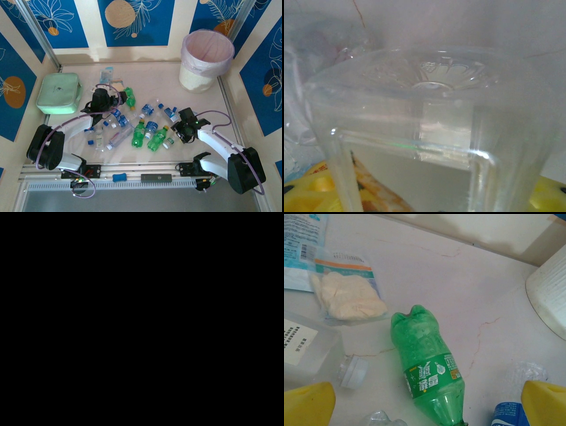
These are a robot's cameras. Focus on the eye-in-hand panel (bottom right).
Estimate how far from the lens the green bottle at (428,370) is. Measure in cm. 18.9
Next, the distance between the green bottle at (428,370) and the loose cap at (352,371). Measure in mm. 73
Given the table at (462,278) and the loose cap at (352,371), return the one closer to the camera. loose cap
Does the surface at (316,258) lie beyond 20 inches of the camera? no
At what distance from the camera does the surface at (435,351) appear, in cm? 20.0
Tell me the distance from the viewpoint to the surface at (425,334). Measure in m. 0.209
